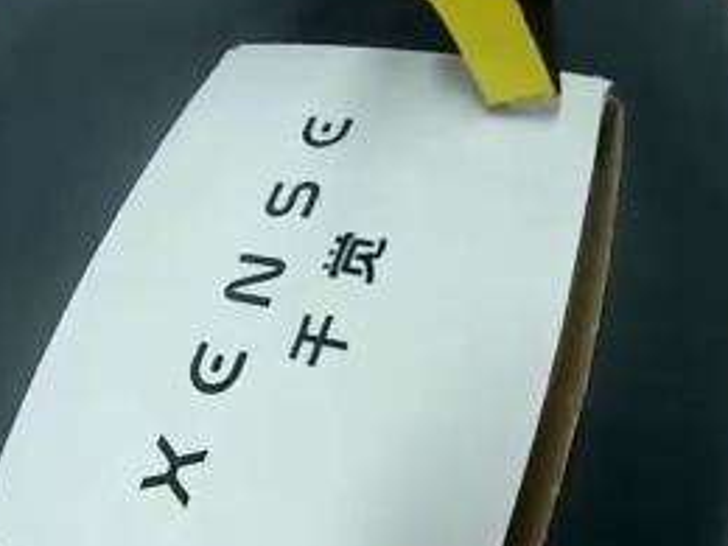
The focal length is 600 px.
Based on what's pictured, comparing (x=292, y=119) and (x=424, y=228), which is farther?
(x=292, y=119)

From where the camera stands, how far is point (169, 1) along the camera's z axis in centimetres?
35.2

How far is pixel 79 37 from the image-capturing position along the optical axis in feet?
1.19

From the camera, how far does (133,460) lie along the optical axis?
0.13 metres

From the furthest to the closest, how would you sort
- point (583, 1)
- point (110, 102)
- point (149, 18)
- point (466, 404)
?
point (149, 18), point (110, 102), point (583, 1), point (466, 404)

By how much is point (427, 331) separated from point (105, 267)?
101mm

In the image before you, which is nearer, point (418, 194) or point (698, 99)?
point (418, 194)

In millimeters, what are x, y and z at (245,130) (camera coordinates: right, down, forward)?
(-39, -48, 190)

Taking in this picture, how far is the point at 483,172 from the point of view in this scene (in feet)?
0.52

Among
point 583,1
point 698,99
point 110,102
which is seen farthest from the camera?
point 110,102

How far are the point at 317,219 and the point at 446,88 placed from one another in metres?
0.06

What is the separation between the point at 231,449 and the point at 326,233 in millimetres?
62

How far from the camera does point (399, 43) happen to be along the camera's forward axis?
0.27 m

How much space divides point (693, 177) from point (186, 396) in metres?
0.19

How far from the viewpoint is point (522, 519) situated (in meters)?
0.11

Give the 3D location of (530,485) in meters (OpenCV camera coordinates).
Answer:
(0.036, 0.044, 0.115)

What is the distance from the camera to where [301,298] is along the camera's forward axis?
0.15 meters

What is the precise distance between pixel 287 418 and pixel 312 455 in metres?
0.01

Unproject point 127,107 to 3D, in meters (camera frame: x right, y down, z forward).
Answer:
(-0.125, -0.094, 0.295)

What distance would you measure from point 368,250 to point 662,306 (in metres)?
0.10

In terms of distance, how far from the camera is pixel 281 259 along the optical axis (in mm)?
156

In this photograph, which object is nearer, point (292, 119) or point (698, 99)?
point (292, 119)

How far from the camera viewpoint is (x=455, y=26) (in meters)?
0.15
